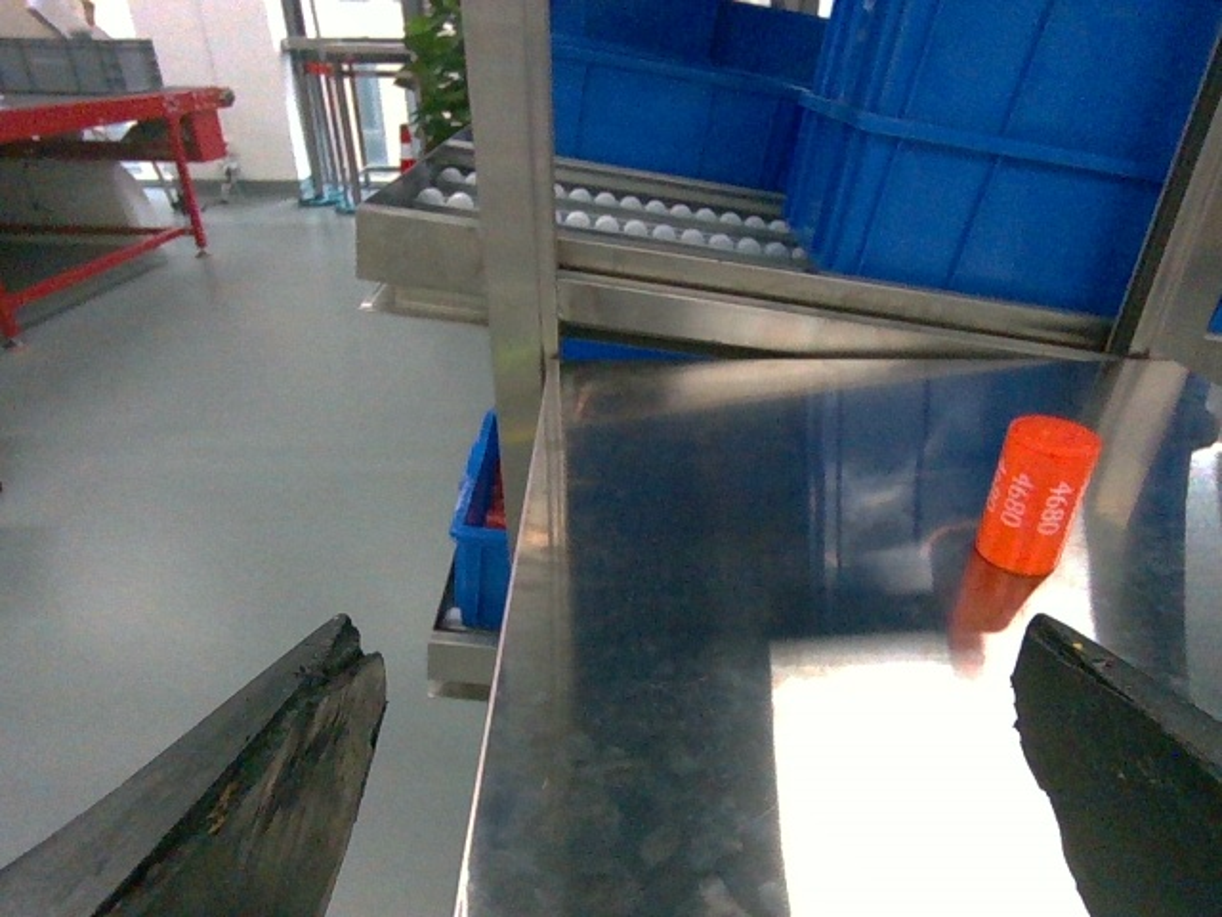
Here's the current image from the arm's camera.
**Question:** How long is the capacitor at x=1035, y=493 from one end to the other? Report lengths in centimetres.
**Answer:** 9.5 cm

